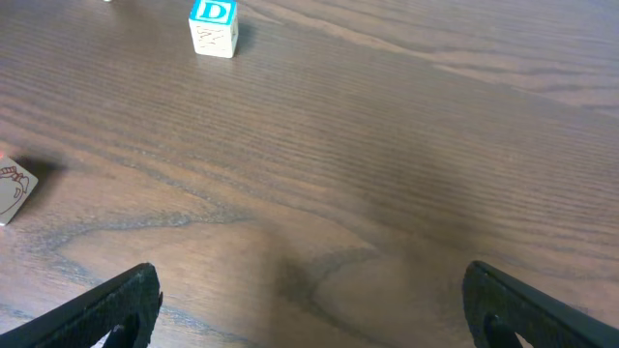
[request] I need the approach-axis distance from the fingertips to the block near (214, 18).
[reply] 17.6cm
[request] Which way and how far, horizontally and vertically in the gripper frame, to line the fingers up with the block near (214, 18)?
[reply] 6.7cm to the left, 7.9cm up
